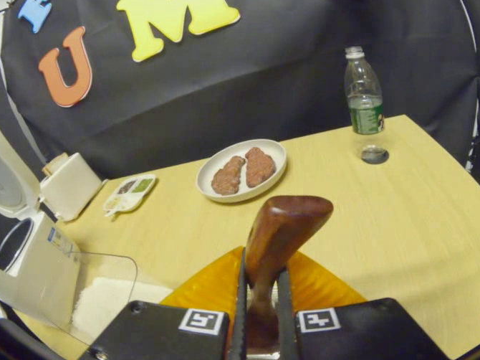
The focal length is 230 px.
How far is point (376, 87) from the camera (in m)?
0.319
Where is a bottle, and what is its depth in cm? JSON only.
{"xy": [360, 84], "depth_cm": 32.1}
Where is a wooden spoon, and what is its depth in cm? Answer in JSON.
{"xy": [290, 219], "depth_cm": 7.9}
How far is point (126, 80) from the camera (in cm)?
61.0
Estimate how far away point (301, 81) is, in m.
0.578
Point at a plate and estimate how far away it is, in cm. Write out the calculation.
Pixel: (268, 145)
Opposite edges: (197, 186), (286, 156)
Apparent size = sqrt((286 - 197)**2 + (186 - 156)**2) = 94 px
True size ~ 19.8 cm
Distance = focal length * true size / apparent size = 230 * 19.8 / 94 = 48.4 cm
